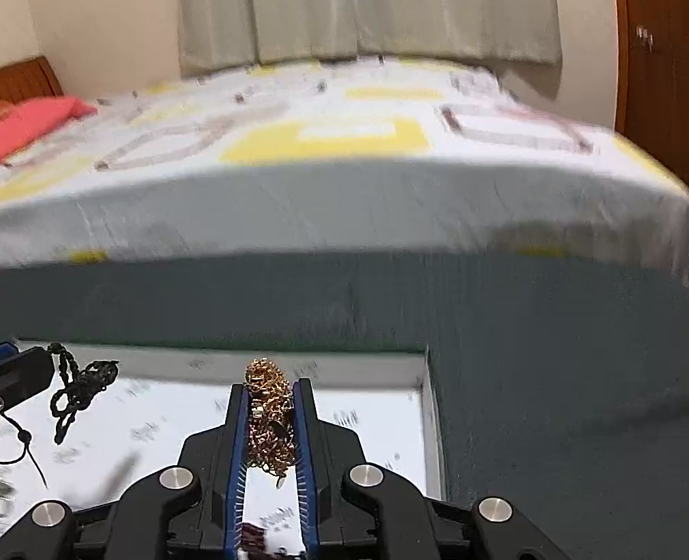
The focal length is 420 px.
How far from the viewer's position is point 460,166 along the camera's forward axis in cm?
41.5

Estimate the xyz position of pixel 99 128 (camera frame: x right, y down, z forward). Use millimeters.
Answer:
(-662, -435, 966)

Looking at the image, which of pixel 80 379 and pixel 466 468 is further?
pixel 466 468

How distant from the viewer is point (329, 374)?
258 millimetres

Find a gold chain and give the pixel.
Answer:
[269, 402]

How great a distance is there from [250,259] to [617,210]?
42.8 centimetres

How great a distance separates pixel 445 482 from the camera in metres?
0.176

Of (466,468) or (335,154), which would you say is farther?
(335,154)

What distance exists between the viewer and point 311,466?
0.257 feet

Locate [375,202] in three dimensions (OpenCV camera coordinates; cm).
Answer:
(3.4, -8.1, 43.6)

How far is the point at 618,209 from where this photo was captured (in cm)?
40.6

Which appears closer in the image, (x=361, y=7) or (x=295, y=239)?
(x=295, y=239)

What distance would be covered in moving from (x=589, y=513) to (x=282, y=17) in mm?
1802

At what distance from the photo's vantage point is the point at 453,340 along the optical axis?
31.0cm

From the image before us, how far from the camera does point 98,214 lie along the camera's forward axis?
0.480 m

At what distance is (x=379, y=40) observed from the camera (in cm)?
151.7

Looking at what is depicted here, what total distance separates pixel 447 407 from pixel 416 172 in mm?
256

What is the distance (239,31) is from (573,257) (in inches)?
65.62
